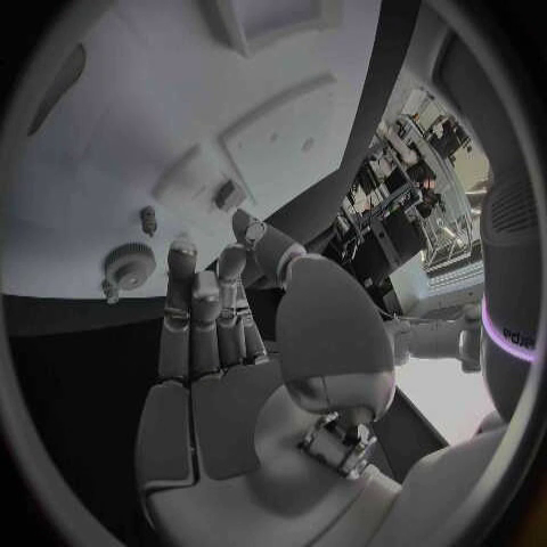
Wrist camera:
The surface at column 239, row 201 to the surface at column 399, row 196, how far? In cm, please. 127.3 centimeters
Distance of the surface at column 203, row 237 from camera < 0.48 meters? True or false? True
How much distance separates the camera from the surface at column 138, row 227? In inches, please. 4.3 inches
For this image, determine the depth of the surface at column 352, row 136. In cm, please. 17.7 centimeters
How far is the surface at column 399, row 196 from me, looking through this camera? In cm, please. 84.2 centimeters
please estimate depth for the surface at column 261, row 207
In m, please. 0.217 meters
